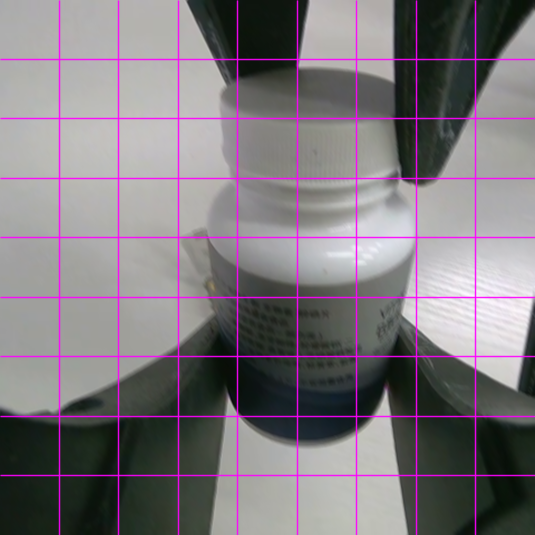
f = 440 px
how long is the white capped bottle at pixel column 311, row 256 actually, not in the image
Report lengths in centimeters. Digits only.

9.5

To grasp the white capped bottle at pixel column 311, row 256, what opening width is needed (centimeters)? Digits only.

4.7

